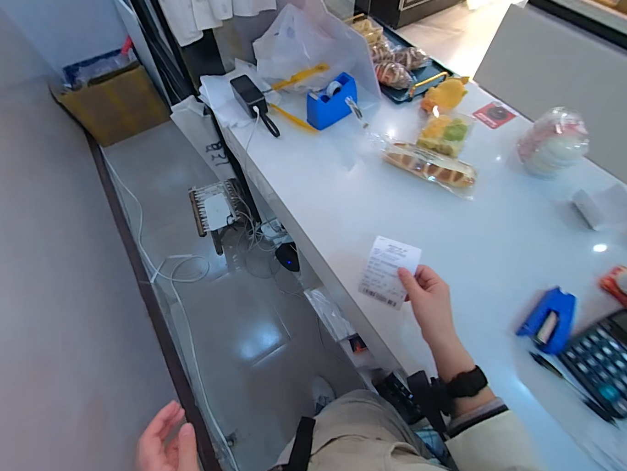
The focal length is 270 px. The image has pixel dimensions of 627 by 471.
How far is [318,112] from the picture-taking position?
0.69 metres

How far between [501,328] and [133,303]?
4.301ft

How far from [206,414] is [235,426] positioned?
0.436 ft

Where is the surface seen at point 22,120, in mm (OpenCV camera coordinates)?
(-1269, -502, 1191)

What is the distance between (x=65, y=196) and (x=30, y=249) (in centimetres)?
47.3

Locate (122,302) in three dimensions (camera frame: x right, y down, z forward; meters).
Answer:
(-0.773, 0.270, 1.106)

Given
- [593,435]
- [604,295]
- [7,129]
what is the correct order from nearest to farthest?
1. [593,435]
2. [604,295]
3. [7,129]

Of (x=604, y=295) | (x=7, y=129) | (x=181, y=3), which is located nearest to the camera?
(x=604, y=295)

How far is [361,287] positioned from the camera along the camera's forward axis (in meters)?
0.48

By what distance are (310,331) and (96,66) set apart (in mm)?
2278

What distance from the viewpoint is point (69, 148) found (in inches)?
56.61

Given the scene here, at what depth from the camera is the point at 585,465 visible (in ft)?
1.29

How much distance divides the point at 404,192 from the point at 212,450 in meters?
1.25

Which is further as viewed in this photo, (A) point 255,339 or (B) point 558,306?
(A) point 255,339

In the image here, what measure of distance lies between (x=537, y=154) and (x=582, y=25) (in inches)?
58.67

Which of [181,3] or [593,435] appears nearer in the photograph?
[593,435]

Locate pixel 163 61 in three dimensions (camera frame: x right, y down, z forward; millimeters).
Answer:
(-975, -1130, 1779)

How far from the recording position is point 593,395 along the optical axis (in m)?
0.43

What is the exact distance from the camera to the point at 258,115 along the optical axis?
708mm

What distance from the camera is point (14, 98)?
4.010 feet

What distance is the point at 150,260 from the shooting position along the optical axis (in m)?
1.50

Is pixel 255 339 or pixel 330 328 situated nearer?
pixel 330 328

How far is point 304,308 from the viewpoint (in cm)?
135.4
